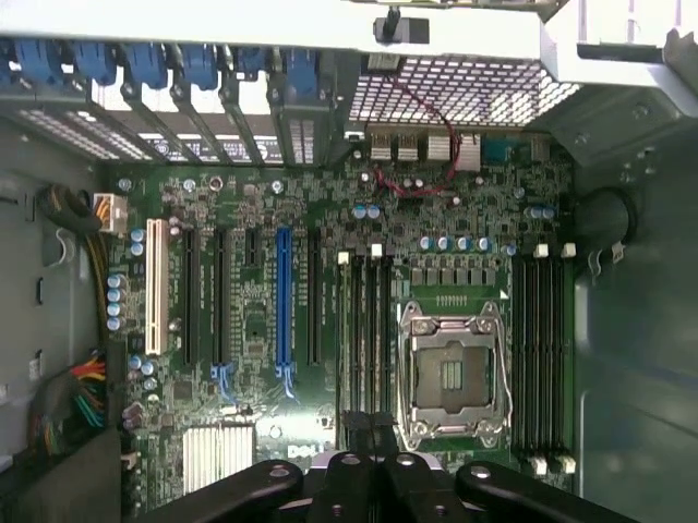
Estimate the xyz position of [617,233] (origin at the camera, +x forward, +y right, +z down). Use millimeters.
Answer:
(268, 170, -21)

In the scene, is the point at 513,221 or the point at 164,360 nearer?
the point at 164,360

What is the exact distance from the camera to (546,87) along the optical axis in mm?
210

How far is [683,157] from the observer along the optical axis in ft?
0.71

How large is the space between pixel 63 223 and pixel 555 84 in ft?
0.85

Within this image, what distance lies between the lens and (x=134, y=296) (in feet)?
0.93

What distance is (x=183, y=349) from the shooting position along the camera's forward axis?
0.28m

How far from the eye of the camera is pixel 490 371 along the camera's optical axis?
30.1 centimetres

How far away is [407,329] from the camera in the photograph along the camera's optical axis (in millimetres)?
298

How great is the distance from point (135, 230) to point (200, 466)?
0.527 ft

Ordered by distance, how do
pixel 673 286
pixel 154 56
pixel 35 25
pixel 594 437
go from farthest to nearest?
1. pixel 594 437
2. pixel 673 286
3. pixel 154 56
4. pixel 35 25

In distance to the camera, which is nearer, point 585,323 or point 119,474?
point 119,474

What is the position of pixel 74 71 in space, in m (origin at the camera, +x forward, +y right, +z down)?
(0.176, -0.113, -0.081)

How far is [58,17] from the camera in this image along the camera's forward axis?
5.44 inches

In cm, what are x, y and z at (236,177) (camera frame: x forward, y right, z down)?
(29.2, -7.6, -6.1)

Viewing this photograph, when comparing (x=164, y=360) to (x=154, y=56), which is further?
(x=164, y=360)

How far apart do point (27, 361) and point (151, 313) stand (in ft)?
0.23

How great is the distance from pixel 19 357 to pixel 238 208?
14.7 cm

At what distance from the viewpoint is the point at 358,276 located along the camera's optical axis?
0.966 feet

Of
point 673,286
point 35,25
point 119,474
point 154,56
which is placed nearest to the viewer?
point 35,25

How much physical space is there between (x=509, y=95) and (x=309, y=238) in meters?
0.15

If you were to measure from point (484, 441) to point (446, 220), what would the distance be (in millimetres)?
159

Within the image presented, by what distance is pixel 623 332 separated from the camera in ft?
0.87
